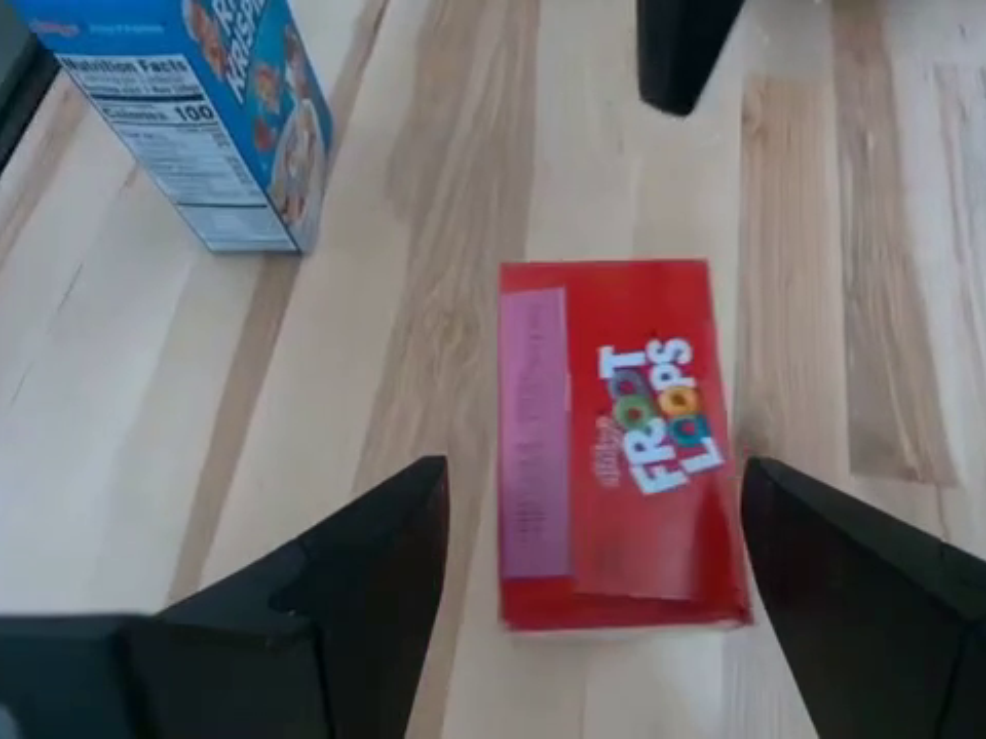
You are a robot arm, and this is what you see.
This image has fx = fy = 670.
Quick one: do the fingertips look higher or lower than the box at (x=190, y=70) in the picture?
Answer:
lower
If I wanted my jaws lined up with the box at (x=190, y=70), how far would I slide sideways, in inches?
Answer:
left: 4.4 inches
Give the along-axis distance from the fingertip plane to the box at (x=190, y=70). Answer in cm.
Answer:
11.0 centimeters
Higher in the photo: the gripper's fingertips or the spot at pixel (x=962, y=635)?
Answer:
the gripper's fingertips
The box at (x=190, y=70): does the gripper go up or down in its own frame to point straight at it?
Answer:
up
